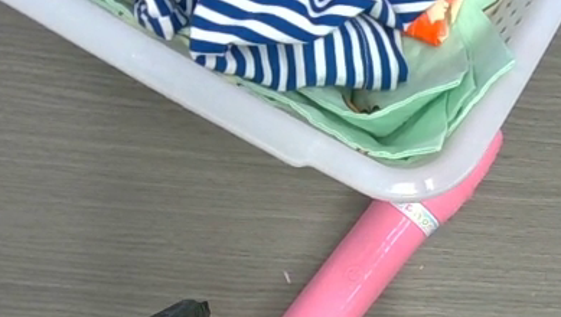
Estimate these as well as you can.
Where along the depth axis is the pink microphone @ <346, 306>, counting from the camera? Reply in plain English. Maybe 31.2 centimeters.
Where along the depth axis is point <382, 56>, counting from the camera? Reply in plain English. Maybe 30.0 centimeters.
Where along the depth axis is point <364, 16>, counting from the camera? Reply in plain English. Maybe 29.2 centimeters.
